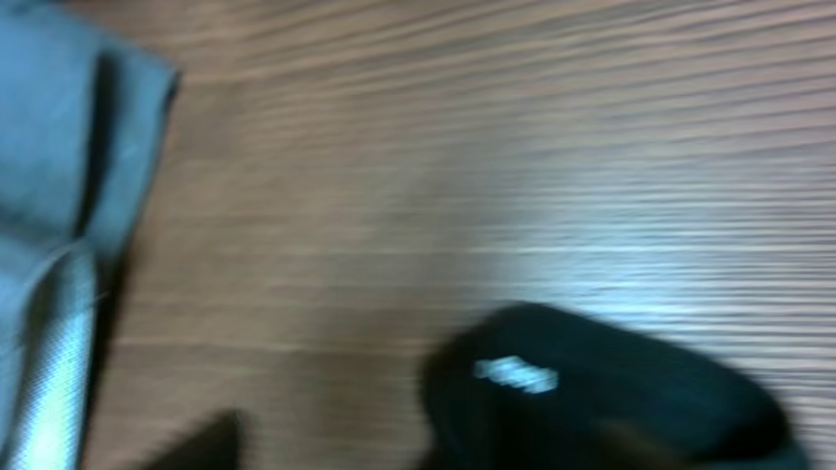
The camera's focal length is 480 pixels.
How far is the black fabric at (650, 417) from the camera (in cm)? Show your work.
Actual span ≈ 13.1 cm
Endpoints: (429, 417), (786, 417)
Apparent span = 786 − 429 = 357 px
Depth = focal length × actual span ÷ apparent span = 480 × 13.1 ÷ 357 = 17.6 cm
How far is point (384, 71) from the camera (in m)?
0.209
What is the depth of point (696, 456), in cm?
17.3
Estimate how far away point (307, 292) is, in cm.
20.4
